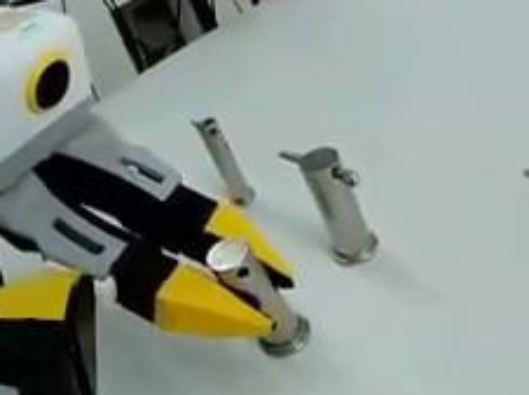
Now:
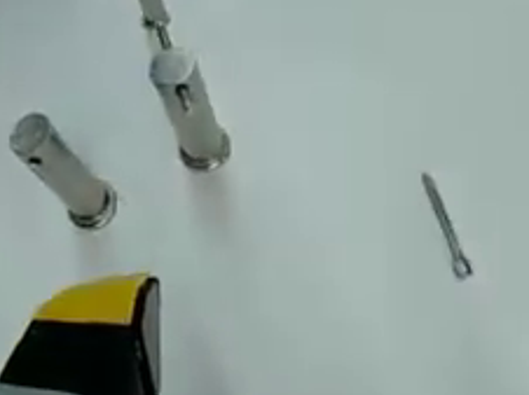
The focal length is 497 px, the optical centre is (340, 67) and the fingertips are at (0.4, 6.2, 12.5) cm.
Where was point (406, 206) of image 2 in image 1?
[525, 194]
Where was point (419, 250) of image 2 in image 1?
out of view
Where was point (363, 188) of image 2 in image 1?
[491, 202]
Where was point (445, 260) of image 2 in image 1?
out of view
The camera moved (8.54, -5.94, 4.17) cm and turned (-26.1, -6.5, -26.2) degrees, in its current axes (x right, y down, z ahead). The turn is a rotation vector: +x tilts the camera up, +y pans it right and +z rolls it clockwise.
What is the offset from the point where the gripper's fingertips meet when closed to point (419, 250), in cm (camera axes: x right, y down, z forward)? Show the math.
In image 1: out of view, so can't triangulate
Estimated depth ~ 19.7 cm
Right of the camera ~ 3.3 cm
Down from the camera ~ 7.7 cm
From the fingertips = (right, down, depth) - fingertips = (3.3, 7.7, 19.7) - (0.4, 6.2, 12.5) = (2.9, 1.5, 7.2) cm
Is that point where the fingertips would close? no
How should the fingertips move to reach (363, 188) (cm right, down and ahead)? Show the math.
In image 1: (491, 202)
Lens distortion: large, but it mostly cancels out here
With the camera's turn undone = (491, 202) rotated by (26.1, 6.5, 26.2) degrees = (521, 45)
Shift in x = 521 - 363 = 158 px
Pixels from centre = 521 - 340 = 181 px
Depth = (focal length * move right - pixels from centre * move ahead) / shift = (497 * 8.54 - 181 * 4.17) / 158 = (4244.38 - 754.77) / 158 = 3489.61 / 158 = 22.1 cm
Right of the camera = (x - centre x) * depth / focal length = (363 - 340) * 22.1 / 497 = 1.0 cm
Down from the camera = (y - centre y) * depth / focal length = (188 - 67) * 22.1 / 497 = 5.4 cm
From the fingertips = (right, down, depth) - fingertips = (1.0, 5.4, 22.1) - (0.4, 6.2, 12.5) = (0.6, -0.8, 9.6) cm
Is that point where the fingertips would close? no
